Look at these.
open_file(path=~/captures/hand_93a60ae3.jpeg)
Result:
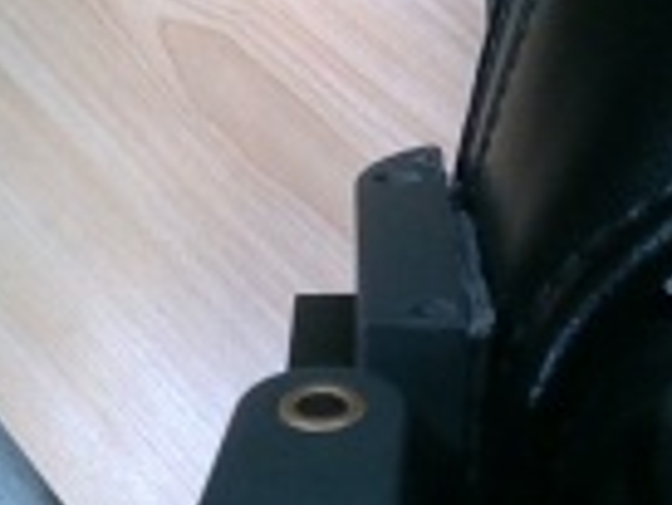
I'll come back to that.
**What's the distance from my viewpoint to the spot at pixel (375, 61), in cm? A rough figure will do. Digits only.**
29

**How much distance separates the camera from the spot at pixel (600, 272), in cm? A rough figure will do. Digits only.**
8

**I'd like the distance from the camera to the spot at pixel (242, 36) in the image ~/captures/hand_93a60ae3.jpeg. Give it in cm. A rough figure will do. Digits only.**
31

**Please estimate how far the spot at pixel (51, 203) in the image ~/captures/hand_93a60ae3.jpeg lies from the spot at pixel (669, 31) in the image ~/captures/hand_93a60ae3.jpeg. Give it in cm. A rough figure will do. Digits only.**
28

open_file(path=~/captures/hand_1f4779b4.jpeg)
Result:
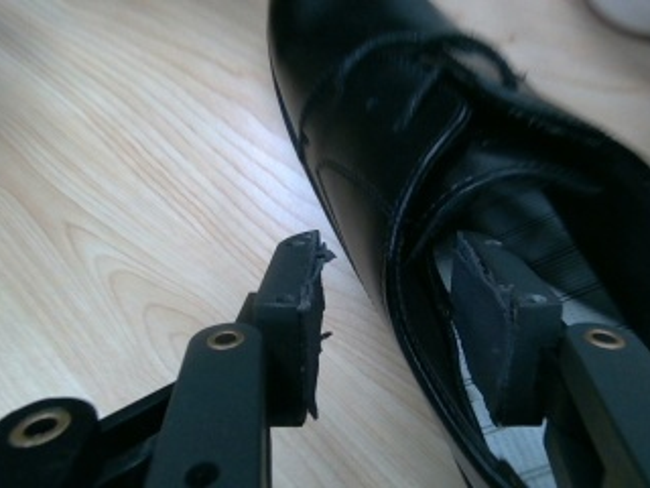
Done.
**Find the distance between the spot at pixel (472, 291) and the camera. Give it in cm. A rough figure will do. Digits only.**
9

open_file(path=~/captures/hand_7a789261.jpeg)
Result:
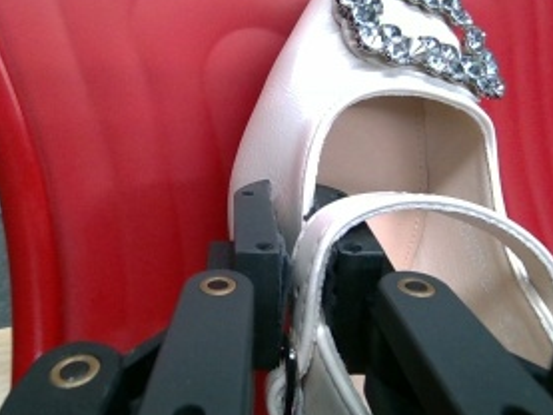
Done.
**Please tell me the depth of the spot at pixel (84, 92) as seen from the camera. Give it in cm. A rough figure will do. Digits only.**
13

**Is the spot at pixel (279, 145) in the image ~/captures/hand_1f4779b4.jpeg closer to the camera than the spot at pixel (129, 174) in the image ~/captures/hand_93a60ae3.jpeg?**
yes

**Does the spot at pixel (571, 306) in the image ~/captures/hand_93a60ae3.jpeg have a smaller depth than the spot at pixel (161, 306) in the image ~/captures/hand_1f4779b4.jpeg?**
yes

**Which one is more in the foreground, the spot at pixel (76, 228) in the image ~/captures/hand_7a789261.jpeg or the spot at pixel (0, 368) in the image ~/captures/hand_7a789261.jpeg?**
spot at pixel (76, 228) in the image ~/captures/hand_7a789261.jpeg

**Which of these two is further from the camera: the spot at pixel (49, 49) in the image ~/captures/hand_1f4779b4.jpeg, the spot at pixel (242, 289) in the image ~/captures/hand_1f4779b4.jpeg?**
spot at pixel (49, 49) in the image ~/captures/hand_1f4779b4.jpeg

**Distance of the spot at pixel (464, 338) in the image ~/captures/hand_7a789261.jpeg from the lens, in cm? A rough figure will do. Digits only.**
6

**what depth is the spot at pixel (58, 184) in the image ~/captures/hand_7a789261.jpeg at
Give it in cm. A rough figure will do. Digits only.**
13

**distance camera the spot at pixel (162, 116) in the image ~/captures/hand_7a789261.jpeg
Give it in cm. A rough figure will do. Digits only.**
15

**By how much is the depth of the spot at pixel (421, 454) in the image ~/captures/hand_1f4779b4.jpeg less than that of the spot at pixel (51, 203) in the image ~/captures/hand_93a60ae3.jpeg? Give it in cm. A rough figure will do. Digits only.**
17

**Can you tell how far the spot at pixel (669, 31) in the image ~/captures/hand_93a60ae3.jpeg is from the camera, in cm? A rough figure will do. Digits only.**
8

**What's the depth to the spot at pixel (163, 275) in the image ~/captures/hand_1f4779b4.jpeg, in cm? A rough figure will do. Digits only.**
23

